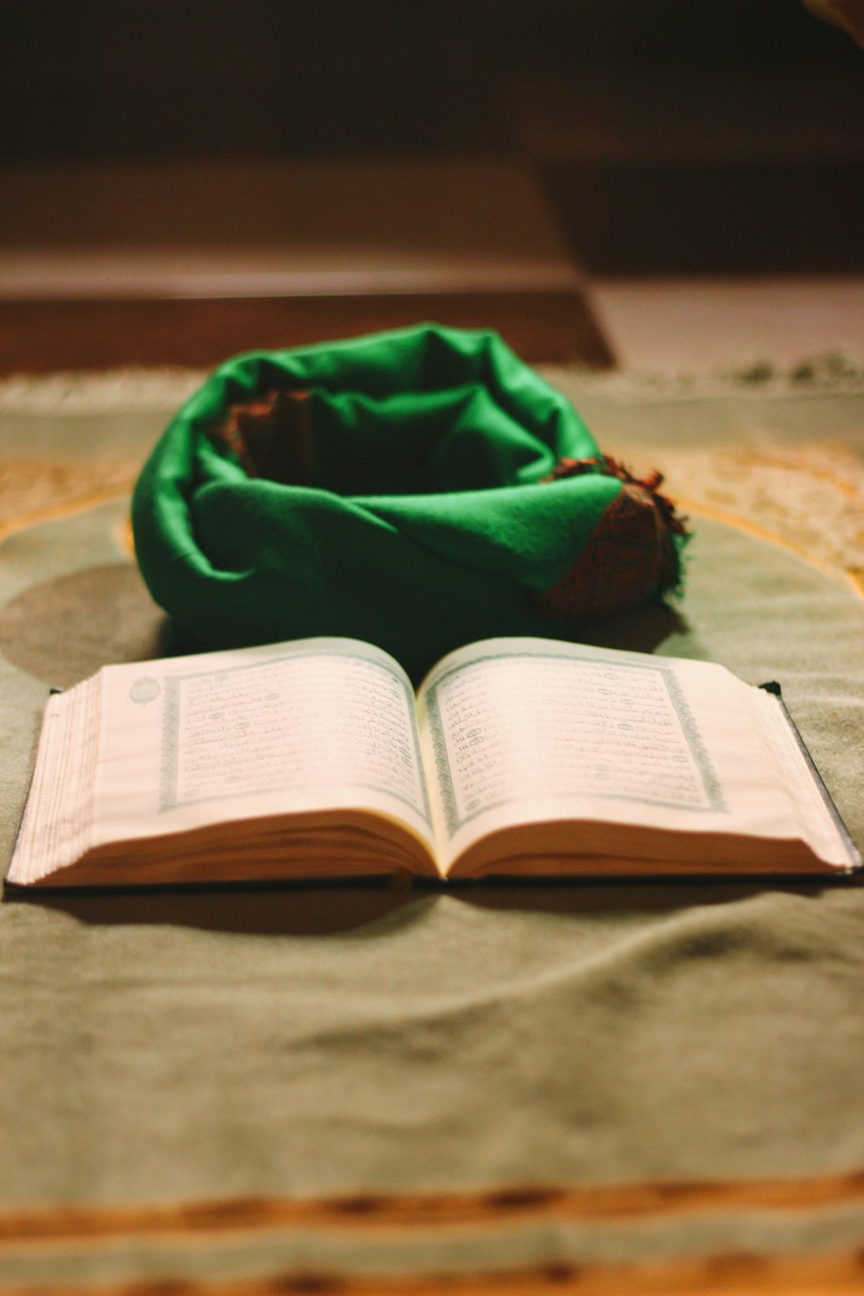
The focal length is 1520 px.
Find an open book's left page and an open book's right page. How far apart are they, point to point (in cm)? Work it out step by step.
Open book's left page: at (235, 764), depth ≈ 54.4 cm
Open book's right page: at (613, 759), depth ≈ 55.1 cm
Gap across the image ≈ 13.6 cm
Depth gap = 55.1 − 54.4 = 0.7 cm
Total distance = √(gap across the image² + depth gap²) = √(13.6² + 0.7²) = 13.6 cm
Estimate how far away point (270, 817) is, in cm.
52.0
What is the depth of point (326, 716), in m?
0.557
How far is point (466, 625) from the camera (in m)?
0.633
